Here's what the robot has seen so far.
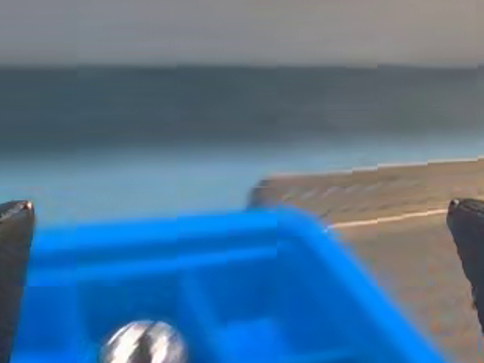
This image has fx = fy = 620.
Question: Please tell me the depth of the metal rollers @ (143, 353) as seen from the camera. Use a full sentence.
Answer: The camera sees the metal rollers @ (143, 353) at a depth of 10in.

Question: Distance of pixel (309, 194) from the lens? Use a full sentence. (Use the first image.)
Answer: The distance from the camera to pixel (309, 194) is 15in.

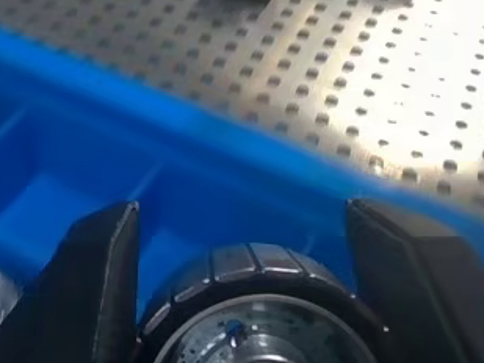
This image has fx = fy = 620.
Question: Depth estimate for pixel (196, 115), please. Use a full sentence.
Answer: From where the picture was taken, pixel (196, 115) is about 8in away.

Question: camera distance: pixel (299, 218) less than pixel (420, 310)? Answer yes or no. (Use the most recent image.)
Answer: no

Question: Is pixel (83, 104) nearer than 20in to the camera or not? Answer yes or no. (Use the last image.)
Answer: yes

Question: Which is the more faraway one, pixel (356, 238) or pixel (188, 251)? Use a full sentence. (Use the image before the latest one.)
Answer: Between pixel (356, 238) and pixel (188, 251), the greater distance from the camera belongs to pixel (356, 238).

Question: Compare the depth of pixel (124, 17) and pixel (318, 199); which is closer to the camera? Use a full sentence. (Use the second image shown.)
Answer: Comparing how far pixel (124, 17) and pixel (318, 199) are from the camera, the nearer is pixel (318, 199).

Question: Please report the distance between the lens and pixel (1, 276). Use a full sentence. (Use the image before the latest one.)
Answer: The estimated depth of pixel (1, 276) from the camera is 3in.

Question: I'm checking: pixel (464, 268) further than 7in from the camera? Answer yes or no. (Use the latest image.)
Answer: no

